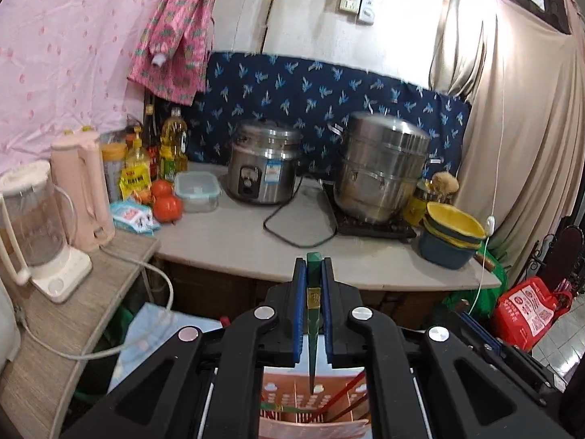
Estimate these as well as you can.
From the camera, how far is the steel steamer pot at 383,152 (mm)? about 665mm
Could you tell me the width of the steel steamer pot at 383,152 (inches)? about 10.2in
